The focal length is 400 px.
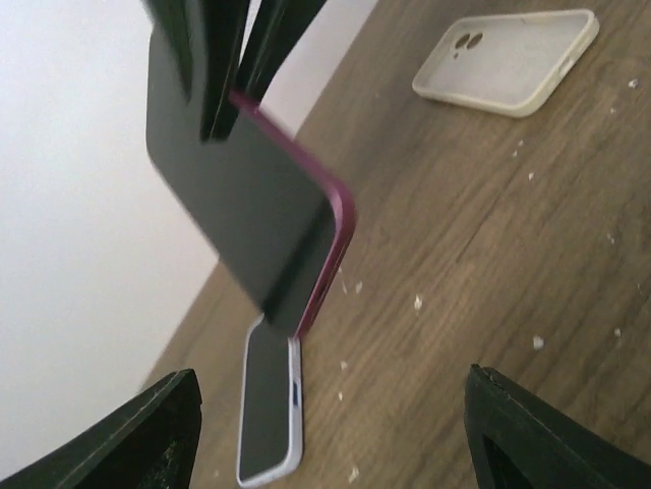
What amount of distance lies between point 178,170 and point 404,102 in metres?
0.279

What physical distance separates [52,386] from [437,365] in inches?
23.81

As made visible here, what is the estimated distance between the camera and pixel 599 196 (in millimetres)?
209

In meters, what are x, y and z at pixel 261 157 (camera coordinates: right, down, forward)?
(-0.024, -0.031, 0.139)

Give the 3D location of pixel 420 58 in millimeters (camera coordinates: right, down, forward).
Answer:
(95, -198, 414)

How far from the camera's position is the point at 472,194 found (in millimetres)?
278

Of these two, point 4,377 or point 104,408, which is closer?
point 4,377

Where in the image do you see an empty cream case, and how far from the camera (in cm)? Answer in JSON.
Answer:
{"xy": [508, 61], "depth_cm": 30.2}

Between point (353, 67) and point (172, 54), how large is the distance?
441 millimetres

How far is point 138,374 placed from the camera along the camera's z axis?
635 millimetres

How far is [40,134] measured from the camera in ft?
1.546

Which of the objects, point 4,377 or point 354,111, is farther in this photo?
point 4,377

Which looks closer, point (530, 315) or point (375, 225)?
point (530, 315)

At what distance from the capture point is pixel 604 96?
0.232 m

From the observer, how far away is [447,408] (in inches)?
8.79

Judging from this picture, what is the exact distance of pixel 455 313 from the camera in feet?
0.810

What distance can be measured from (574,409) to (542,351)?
0.029 meters

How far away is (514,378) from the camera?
20.2cm
